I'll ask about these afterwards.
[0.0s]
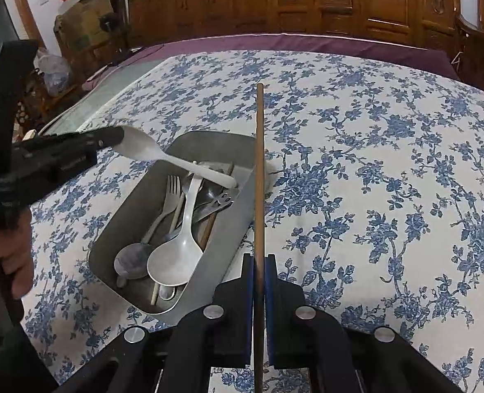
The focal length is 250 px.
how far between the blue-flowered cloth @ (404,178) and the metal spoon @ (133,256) about 32.7 cm
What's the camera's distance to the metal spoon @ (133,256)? about 25.1 cm
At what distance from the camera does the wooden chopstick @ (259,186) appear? about 14.8 cm
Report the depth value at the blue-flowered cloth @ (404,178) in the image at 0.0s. about 26.3 cm
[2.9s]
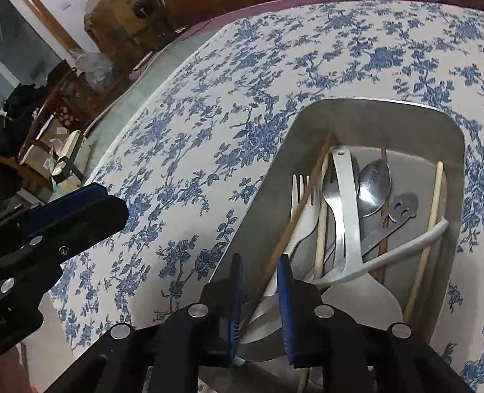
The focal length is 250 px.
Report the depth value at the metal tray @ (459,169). about 11.1 cm
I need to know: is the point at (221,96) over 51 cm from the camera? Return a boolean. false
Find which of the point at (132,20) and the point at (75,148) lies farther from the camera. the point at (132,20)
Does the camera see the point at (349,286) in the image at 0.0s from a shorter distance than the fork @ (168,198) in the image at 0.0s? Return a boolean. true
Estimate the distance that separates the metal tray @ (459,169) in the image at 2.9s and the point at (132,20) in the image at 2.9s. about 197.5 cm
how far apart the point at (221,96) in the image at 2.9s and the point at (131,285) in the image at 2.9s about 28.6 cm
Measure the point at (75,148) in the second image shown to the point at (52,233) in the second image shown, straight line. about 56.0 cm
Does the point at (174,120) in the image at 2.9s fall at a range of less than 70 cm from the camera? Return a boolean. true
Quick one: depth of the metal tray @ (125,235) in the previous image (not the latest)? about 26.4 cm
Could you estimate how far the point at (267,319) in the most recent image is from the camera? about 14.5 cm
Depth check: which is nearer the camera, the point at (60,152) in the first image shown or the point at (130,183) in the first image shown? the point at (60,152) in the first image shown
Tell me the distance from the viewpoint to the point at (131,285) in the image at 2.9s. about 25.0 cm
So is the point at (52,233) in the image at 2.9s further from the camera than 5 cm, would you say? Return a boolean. true
